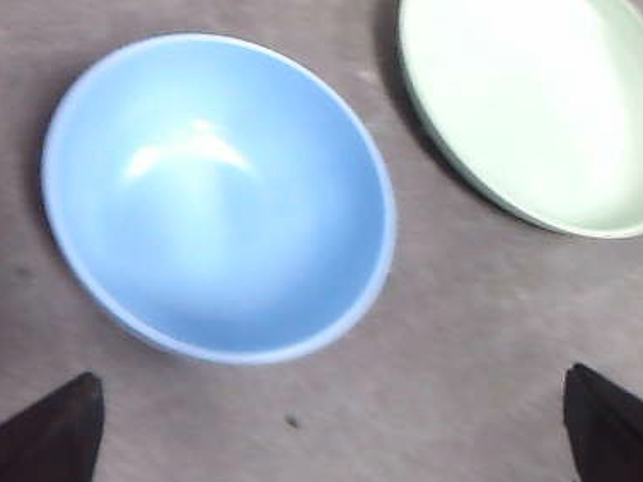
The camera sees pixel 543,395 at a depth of 15.2 inches.
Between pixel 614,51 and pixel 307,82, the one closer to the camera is pixel 307,82.
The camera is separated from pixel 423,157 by 16.3 inches.
